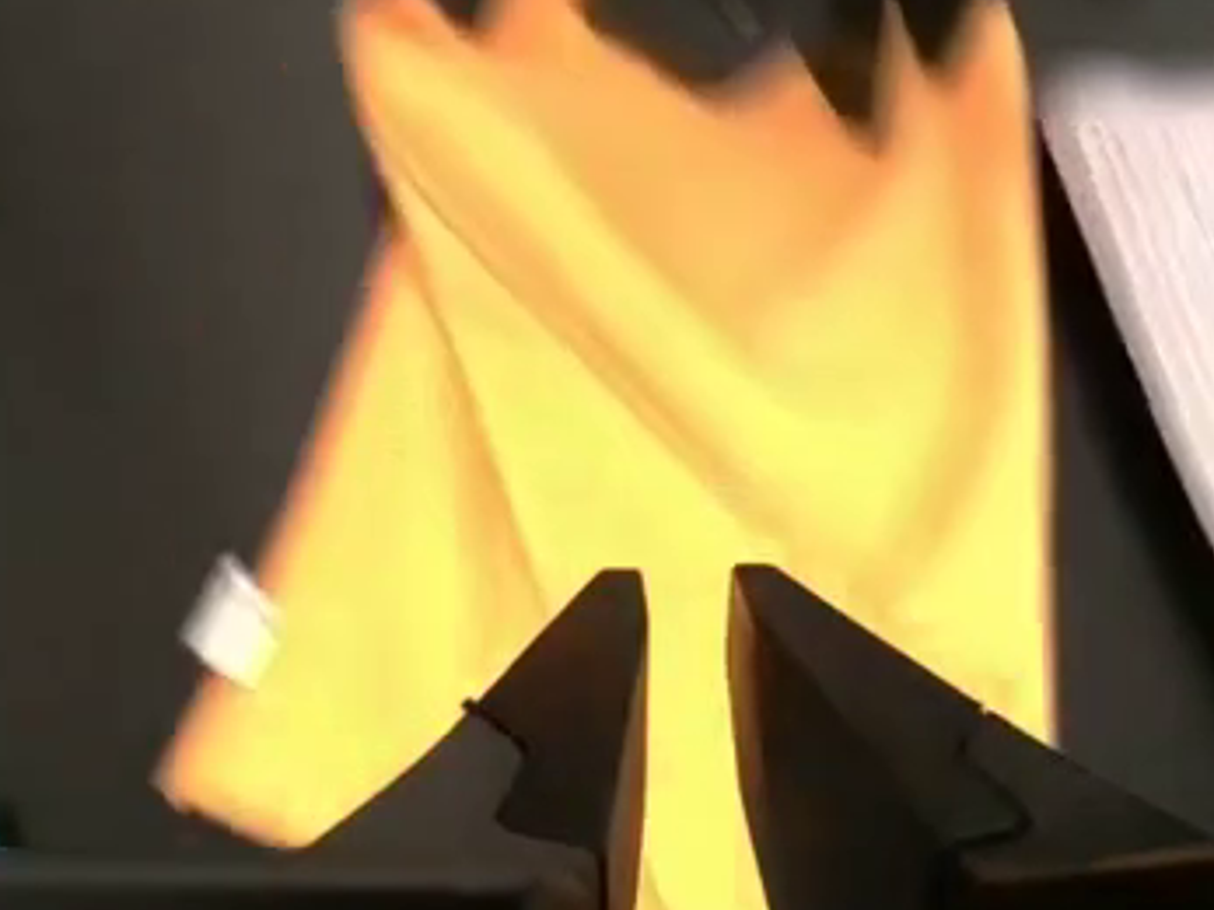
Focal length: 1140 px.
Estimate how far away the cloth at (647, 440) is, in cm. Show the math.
Physical span ≈ 19.0 cm
Endpoints: (341, 368), (1045, 535)
Span in the image = √((1045 − 341)² + (535 − 368)²) = 724 px
Distance from the camera = focal length × physical span / span in the image = 1140 × 19.0 / 724 = 29.9 cm
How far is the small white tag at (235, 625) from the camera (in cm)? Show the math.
Physical span ≈ 2.2 cm
Endpoints: (212, 670), (256, 587)
Span in the image = √((256 − 212)² + (670 − 587)²) = 94 px
Distance from the camera = focal length × physical span / span in the image = 1140 × 2.2 / 94 = 26.7 cm
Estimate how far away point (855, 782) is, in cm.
6.8
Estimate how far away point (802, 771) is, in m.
0.078
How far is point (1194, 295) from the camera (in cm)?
31.0
